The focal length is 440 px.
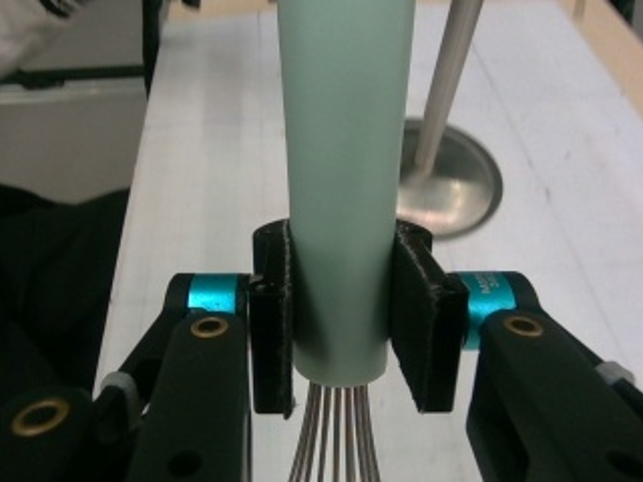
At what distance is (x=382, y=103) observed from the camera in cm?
7.9

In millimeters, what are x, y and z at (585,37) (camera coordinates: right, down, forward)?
(313, -243, 537)

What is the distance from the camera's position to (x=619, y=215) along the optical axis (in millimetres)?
384

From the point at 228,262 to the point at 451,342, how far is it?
11.39 inches

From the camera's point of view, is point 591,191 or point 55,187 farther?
point 55,187

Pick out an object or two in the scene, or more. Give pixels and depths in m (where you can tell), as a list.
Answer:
- wires [334, 442]
- pale green handle [340, 171]: 0.081 m

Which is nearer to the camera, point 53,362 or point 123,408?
point 123,408

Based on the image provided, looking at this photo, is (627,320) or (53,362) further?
(53,362)

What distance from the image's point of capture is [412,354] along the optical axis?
86 millimetres

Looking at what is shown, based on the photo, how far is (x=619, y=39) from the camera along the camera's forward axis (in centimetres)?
54.0

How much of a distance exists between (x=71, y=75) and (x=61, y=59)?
0.115 meters

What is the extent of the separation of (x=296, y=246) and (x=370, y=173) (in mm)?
22

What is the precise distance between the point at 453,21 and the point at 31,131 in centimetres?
155.5

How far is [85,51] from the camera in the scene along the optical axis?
159.7 cm

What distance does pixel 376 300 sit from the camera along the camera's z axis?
0.095 metres

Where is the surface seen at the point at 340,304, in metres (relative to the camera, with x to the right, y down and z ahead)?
(0.004, 0.013, 0.093)

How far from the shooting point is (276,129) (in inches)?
17.22

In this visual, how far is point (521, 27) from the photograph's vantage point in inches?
21.38
